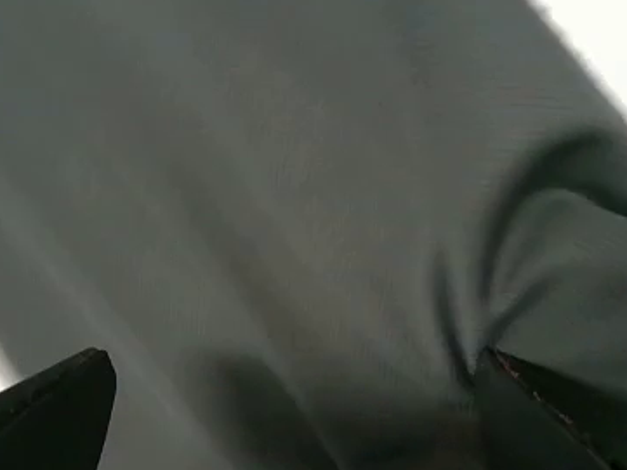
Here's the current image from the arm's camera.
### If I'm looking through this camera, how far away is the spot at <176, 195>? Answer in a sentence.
The spot at <176, 195> sits about 169 millimetres away.

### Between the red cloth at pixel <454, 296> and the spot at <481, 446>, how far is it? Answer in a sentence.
No red cloth in view, so I can't say.

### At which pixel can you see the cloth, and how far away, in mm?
<289, 437>, 164 millimetres

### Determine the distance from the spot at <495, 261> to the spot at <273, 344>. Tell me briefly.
Approximately 57 millimetres.

